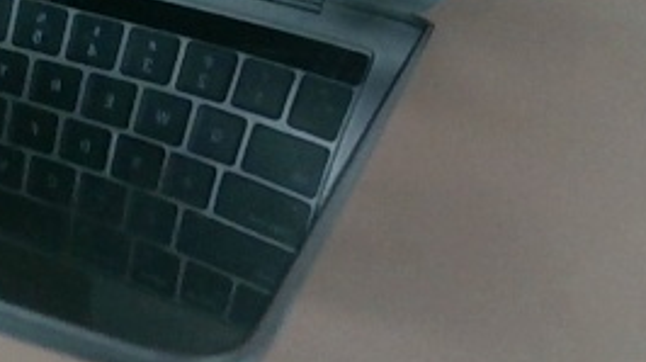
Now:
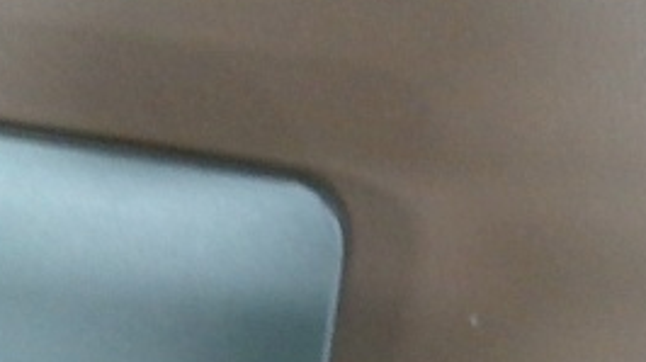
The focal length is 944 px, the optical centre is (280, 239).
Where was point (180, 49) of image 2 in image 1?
out of view
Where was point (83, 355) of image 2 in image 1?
out of view
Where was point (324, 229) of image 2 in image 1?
out of view
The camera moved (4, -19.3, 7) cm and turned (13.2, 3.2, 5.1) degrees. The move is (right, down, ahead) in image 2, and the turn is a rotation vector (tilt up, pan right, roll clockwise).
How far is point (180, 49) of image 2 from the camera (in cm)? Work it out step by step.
Match in image 1: out of view, so can't triangulate
Estimated depth ≈ 14.4 cm
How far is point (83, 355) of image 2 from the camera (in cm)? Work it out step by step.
Match in image 1: out of view, so can't triangulate
Estimated depth ≈ 15.2 cm
